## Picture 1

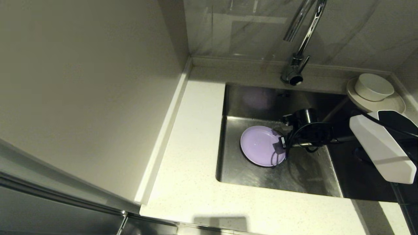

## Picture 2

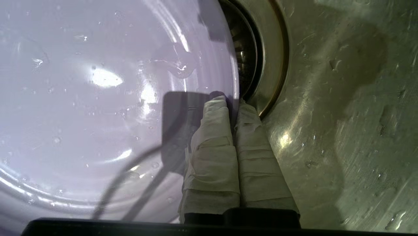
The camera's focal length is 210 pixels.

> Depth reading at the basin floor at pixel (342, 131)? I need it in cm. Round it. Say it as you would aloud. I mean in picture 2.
fifteen centimetres
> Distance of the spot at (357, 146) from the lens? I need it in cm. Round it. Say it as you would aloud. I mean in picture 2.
fifteen centimetres
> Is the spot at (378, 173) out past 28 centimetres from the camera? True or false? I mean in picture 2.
false
